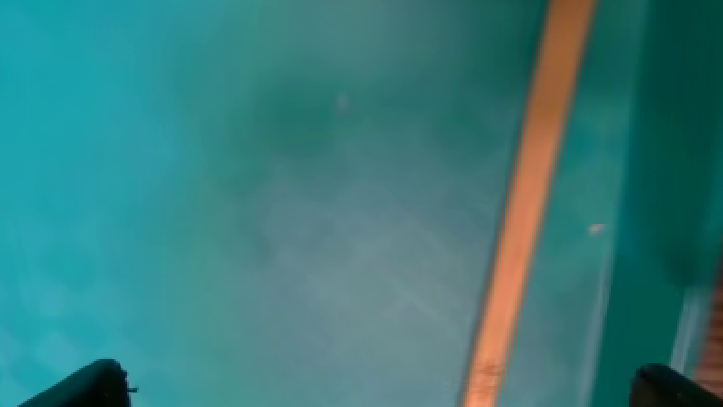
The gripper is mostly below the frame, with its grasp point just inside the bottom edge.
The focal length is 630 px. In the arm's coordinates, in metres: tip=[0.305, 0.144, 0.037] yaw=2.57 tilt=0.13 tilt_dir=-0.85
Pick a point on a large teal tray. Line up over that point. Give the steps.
Large teal tray: pixel (153, 37)
Spot straight below the gripper: (400, 262)
Gap right in the picture ≈ -0.049 m
Gap up in the picture ≈ 0.045 m
Picture right, in the arm's axes = (cos(yaw), sin(yaw)) = (cos(2.57), sin(2.57)) = (-0.841, 0.541)
Picture up, in the arm's axes = (-sin(yaw), cos(yaw)) = (-0.541, -0.841)
Move = gap right × picture right + gap up × picture up = -0.049 × (-0.841, 0.541) + 0.045 × (-0.541, -0.841) = (0.017, -0.064) m
Target = tip + move = (0.305, 0.144) + (0.017, -0.064) = (0.322, 0.080) m
Length of the move = √(0.017² + (-0.064)²) = 0.066 m
Lined up to begin with (within 0.02 m)? 0.066 ≥ 0.02, so no
